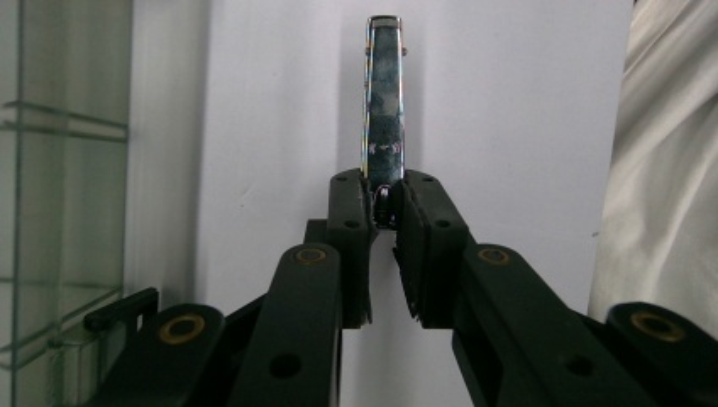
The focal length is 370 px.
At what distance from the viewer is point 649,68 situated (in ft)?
0.65

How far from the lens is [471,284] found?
2.72 inches

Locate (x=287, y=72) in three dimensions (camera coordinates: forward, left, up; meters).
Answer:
(0.113, 0.022, 0.040)

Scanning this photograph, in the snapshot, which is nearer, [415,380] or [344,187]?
[344,187]

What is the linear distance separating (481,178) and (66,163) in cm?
11.3

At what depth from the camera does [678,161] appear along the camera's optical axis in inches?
7.08

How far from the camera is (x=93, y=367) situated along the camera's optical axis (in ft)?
0.29

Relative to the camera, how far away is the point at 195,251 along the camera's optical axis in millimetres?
116

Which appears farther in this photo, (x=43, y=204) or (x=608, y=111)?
(x=608, y=111)

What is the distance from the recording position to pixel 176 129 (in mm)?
112

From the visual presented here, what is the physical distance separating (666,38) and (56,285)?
0.933 ft

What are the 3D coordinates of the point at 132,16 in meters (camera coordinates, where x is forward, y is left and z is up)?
(0.108, 0.067, 0.055)

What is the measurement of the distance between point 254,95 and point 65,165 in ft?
0.17

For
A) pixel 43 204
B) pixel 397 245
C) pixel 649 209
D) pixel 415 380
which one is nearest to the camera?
pixel 43 204

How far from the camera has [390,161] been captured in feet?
0.31

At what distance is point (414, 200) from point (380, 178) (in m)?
0.01

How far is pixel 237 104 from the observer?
0.11 meters

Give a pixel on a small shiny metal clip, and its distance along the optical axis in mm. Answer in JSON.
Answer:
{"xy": [383, 102], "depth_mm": 96}
